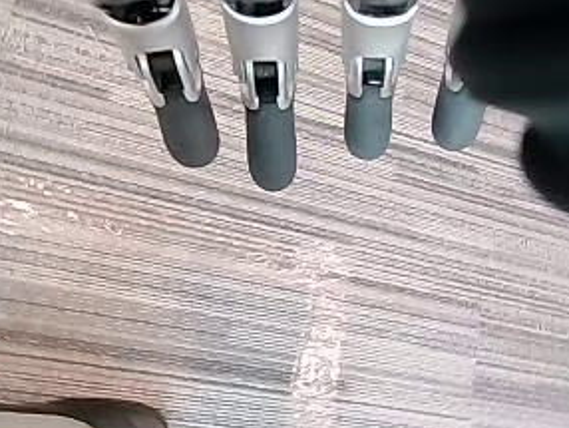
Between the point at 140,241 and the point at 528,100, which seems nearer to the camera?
the point at 528,100

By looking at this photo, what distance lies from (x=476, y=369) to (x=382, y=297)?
140 mm

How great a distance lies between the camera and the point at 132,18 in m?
0.125

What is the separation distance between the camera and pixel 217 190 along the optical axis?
0.581 meters

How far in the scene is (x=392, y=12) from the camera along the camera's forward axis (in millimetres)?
130

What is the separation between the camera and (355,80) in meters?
0.163

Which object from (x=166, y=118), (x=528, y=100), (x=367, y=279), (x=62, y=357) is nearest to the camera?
(x=528, y=100)

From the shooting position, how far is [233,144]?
0.593 metres

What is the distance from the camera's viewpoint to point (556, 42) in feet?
0.179

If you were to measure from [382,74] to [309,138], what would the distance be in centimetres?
46.3

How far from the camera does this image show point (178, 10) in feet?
0.420

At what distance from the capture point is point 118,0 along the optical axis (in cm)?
11.2

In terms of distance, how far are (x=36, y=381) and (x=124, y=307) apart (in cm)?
9.2

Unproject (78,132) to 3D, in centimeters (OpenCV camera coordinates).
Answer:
(-18.2, -7.2, 54.7)

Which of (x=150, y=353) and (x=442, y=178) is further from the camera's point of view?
(x=442, y=178)

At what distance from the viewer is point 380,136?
18.4 centimetres

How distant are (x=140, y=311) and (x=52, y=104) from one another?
198mm

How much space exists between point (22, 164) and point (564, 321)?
608 millimetres

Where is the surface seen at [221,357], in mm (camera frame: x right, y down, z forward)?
(-59, 134, 555)

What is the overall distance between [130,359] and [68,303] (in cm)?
7.2

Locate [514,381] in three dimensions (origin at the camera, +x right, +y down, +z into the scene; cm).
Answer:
(26.2, 19.0, 65.7)

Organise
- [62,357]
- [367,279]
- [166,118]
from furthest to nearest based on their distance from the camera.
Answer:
[367,279], [62,357], [166,118]

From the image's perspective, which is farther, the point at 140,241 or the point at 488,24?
the point at 140,241
